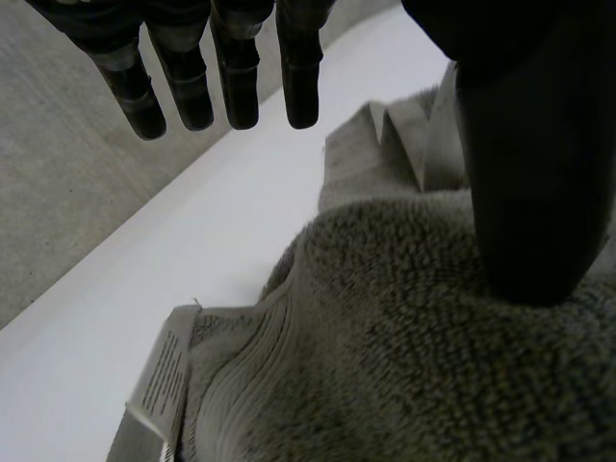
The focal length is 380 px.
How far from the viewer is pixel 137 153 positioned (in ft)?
2.063

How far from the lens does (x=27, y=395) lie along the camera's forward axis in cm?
32.2

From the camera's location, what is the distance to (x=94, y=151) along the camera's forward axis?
589mm

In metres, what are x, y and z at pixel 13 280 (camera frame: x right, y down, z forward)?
(-0.422, 0.066, 0.536)

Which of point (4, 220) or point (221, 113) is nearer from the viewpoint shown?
point (4, 220)

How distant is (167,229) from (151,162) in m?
0.237

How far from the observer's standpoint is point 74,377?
0.304 m

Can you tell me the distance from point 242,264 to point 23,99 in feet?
1.510

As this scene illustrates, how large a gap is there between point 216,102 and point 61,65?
24.7cm

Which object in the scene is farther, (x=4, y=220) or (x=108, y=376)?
(x=4, y=220)

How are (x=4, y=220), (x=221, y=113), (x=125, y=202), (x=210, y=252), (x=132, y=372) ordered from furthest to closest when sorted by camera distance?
(x=221, y=113)
(x=125, y=202)
(x=4, y=220)
(x=210, y=252)
(x=132, y=372)

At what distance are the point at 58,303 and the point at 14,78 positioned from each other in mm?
320

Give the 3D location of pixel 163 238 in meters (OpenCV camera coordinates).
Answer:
(-0.174, 0.005, 0.449)

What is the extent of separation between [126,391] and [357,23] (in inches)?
37.32

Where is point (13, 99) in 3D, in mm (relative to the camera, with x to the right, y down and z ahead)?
(-409, -187, 519)

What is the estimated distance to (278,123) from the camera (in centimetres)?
58.2

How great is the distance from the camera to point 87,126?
578mm

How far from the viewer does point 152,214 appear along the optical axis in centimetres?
56.1

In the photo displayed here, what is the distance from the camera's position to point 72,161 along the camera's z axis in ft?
1.869

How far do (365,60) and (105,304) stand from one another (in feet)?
1.763

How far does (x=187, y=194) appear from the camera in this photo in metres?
0.536

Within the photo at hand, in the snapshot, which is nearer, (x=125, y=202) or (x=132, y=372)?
(x=132, y=372)

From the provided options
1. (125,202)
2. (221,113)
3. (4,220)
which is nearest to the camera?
(4,220)
